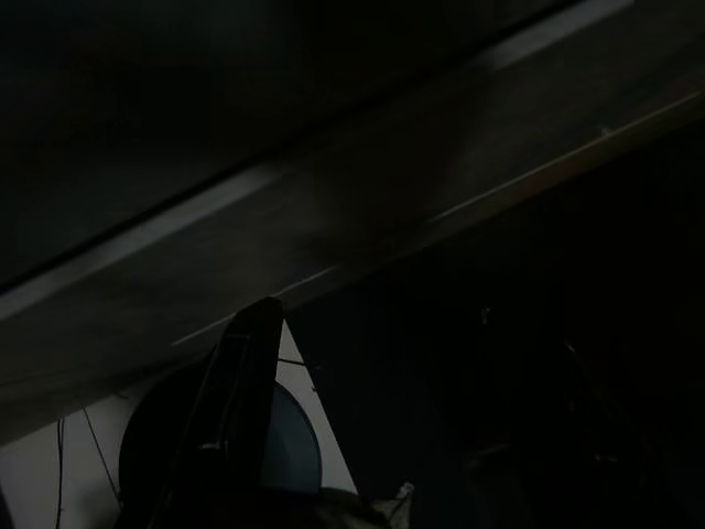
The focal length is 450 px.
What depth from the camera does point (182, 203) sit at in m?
0.136

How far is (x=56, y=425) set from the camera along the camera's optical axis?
0.752 metres

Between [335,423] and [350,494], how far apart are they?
111 millimetres

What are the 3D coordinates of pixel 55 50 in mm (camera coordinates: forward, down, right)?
(66, -31, -45)

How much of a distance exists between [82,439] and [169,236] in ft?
2.606

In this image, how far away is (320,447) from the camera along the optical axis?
709 mm

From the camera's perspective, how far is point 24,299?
15.3 cm

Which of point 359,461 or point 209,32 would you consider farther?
point 359,461

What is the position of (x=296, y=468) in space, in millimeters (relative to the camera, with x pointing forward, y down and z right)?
(705, 332, -99)

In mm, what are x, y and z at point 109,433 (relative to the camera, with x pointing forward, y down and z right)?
(750, 295, -424)

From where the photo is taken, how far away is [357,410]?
2.361 feet

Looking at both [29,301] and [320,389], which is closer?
[29,301]

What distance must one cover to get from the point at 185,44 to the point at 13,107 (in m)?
0.030

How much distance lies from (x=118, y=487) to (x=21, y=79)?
857mm

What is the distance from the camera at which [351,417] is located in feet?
2.353

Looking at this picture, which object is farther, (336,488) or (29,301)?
(336,488)

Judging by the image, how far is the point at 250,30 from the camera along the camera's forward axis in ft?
0.260

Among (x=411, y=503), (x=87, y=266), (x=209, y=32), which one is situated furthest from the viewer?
(x=411, y=503)

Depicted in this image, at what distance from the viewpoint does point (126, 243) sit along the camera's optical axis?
0.145 m

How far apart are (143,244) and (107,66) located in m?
0.087

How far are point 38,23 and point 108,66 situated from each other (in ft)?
0.040

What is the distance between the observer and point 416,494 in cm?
68.6

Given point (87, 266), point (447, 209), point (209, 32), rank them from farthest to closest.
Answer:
point (447, 209) > point (87, 266) > point (209, 32)
